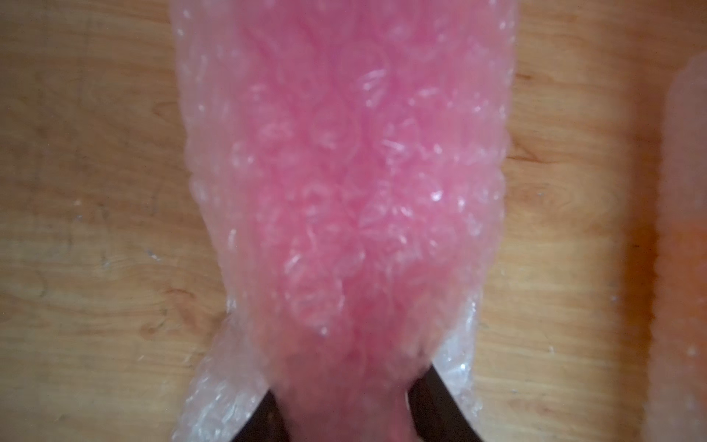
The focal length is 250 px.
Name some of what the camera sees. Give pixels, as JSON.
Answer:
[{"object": "pink roll", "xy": [344, 171]}]

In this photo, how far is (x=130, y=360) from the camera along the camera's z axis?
0.396 feet

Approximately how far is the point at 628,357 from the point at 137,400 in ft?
0.81

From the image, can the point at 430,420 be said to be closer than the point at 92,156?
Yes

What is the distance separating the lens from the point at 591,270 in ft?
0.43

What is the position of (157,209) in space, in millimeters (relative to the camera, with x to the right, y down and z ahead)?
(-102, -3, 127)

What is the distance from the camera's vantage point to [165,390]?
0.394 feet

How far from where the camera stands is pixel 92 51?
132 millimetres

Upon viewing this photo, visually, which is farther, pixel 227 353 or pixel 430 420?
pixel 227 353

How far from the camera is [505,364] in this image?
126 mm

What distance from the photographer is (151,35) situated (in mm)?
134

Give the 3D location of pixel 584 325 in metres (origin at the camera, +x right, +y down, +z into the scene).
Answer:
(0.119, 0.054, 0.128)

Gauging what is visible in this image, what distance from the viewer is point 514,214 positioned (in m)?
0.13

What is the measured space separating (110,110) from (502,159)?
0.21 meters

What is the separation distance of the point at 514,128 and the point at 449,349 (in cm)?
11.5

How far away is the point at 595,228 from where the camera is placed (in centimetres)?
13.2
